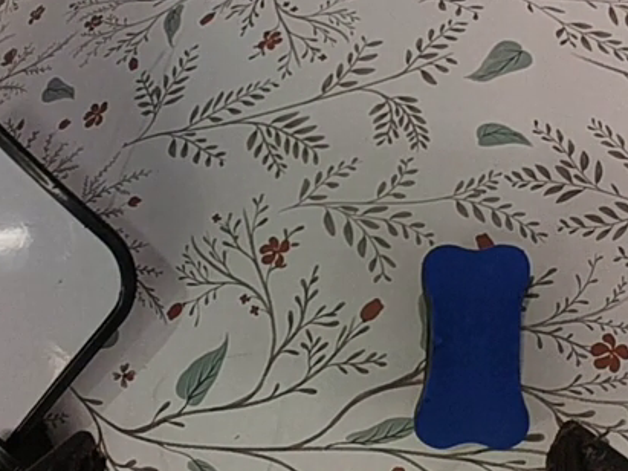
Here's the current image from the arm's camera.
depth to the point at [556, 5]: 8.5 in
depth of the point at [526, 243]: 7.4 in
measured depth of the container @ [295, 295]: Not found
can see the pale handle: No
